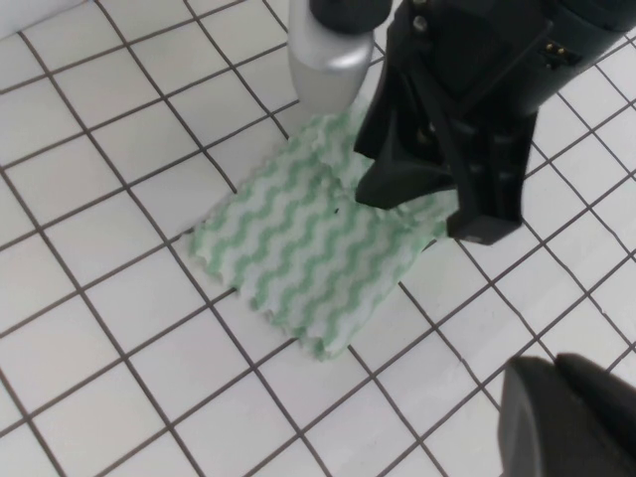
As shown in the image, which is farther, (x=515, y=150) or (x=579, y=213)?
(x=579, y=213)

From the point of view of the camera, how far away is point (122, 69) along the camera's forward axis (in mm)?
355

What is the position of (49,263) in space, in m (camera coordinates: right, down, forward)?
(-0.132, 0.008, 0.301)

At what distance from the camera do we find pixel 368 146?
0.882ft

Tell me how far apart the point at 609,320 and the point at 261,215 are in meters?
0.215

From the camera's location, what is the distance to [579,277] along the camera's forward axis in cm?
36.6

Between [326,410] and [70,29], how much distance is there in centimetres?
26.5

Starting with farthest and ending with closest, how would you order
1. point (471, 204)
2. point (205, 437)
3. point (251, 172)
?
point (251, 172) > point (205, 437) > point (471, 204)

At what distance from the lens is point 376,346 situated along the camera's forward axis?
0.321m

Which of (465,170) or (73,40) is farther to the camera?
(73,40)

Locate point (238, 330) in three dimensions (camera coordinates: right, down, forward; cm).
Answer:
(-3.9, 4.3, 30.8)

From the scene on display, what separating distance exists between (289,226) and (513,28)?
0.171 m

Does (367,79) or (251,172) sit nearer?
(251,172)

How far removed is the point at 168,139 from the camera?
343mm

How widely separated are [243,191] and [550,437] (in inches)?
10.78

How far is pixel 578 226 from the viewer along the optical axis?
38.1 cm

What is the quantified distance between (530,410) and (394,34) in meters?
0.165

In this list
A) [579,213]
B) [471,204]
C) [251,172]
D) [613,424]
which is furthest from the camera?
[579,213]

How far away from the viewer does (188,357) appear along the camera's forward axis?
0.976 ft

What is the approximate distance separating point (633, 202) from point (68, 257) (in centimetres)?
34.9

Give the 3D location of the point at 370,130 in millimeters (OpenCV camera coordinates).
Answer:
(24, -51, 261)

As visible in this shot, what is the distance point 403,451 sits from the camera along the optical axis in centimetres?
30.3

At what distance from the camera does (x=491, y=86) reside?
0.214 meters
